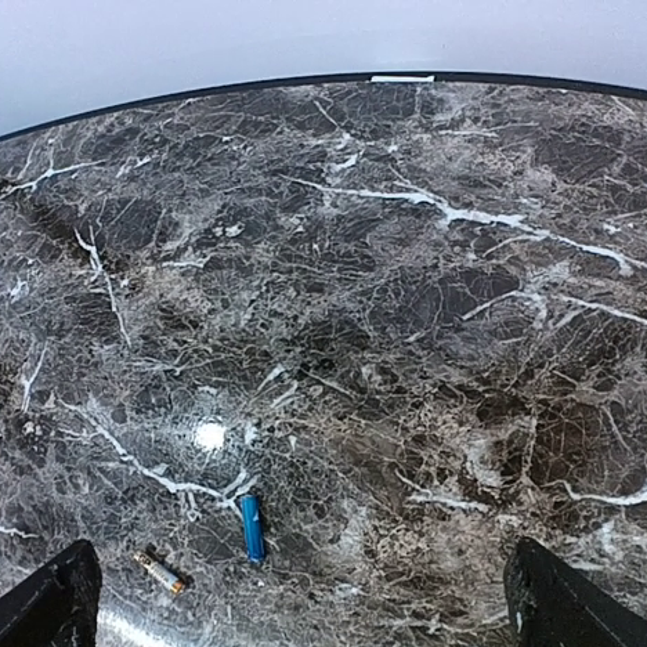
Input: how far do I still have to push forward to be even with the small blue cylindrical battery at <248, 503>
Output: 14.9 centimetres
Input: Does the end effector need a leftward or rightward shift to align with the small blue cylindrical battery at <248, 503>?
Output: Left
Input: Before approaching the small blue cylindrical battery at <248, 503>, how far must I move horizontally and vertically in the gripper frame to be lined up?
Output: Left: 3.5 centimetres / down: 13.4 centimetres
